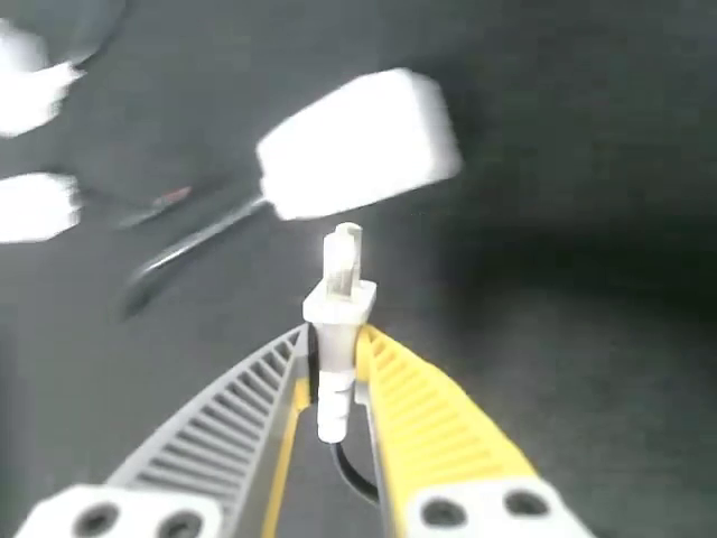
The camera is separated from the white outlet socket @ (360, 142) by 14.9 centimeters.
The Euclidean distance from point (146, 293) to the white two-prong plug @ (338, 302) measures 14.9 centimeters.
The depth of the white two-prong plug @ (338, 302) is 12.4 centimeters.
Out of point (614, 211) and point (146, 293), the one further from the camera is point (146, 293).
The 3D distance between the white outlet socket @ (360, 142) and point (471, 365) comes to 7.4 centimeters.
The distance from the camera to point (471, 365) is 15.3 centimeters.
